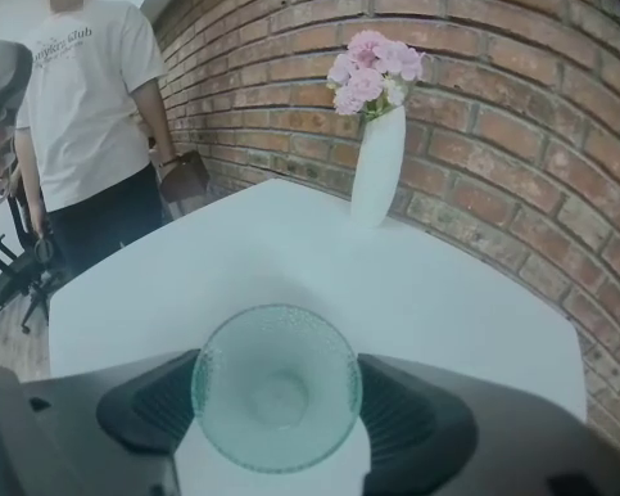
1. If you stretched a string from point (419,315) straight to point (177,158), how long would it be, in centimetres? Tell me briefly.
The direct distance between point (419,315) and point (177,158) works out to 70.9 centimetres.
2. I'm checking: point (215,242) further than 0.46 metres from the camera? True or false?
false
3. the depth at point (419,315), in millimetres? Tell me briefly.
Looking through the camera, point (419,315) is about 225 millimetres away.
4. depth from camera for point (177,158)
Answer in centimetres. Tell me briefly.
Along the camera's viewing axis, point (177,158) is 49.6 centimetres out.
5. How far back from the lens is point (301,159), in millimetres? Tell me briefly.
Seen from the camera, point (301,159) lies at a depth of 458 millimetres.
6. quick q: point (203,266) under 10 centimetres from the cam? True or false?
false
